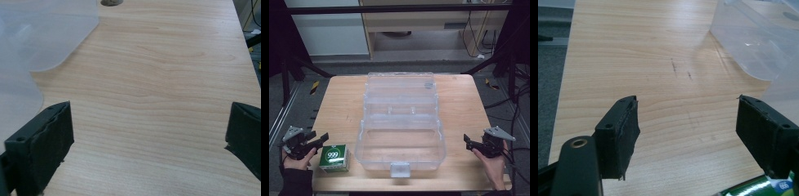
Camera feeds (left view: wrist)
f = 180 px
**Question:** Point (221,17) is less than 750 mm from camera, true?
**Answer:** Yes

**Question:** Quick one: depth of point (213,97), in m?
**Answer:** 0.20

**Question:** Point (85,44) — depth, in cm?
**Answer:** 28

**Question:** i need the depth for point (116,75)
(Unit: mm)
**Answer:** 232

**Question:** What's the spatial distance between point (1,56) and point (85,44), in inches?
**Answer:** 5

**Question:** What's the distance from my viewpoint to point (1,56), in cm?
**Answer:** 26

